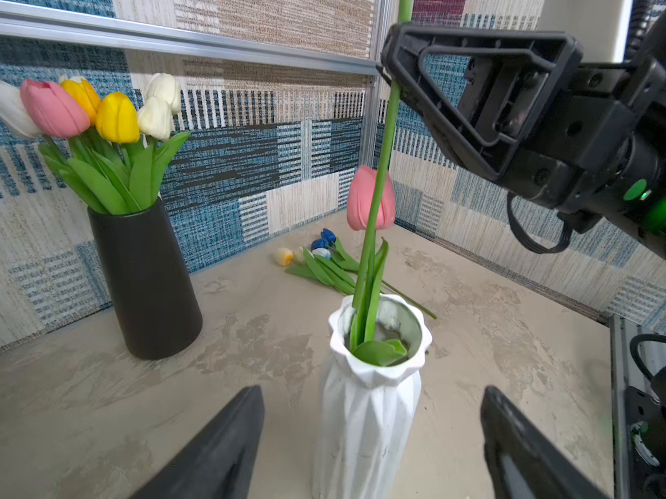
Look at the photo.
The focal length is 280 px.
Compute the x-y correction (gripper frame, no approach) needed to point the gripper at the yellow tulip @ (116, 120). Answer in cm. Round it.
24 centimeters to the left; 6 centimeters up
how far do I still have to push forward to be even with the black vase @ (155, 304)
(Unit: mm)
237 millimeters
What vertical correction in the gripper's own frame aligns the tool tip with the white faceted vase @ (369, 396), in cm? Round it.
7 centimeters down
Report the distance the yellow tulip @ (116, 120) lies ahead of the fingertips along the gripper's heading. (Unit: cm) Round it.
24 centimeters
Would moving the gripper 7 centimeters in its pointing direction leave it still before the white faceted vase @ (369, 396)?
no
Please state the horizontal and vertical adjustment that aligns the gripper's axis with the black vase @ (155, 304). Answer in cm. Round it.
28 centimeters to the left; 15 centimeters down
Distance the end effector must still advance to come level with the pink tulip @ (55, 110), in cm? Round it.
21 centimeters
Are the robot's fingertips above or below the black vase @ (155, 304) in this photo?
below
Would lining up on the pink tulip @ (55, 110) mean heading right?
no
